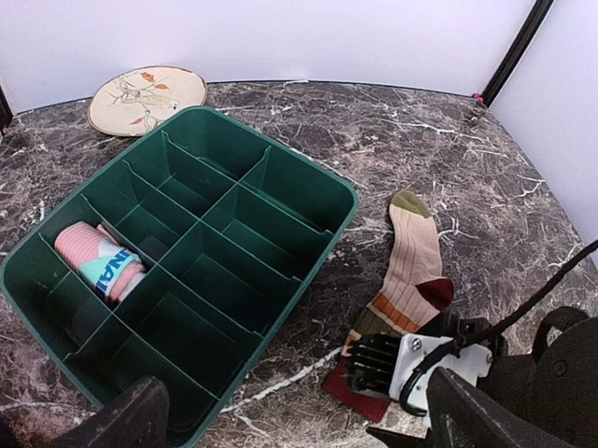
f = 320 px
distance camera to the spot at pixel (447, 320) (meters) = 0.219
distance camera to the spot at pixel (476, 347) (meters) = 0.161
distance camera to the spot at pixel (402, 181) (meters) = 0.477
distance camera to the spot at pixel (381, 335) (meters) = 0.167
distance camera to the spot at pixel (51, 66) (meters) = 0.412
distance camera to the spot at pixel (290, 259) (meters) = 0.364
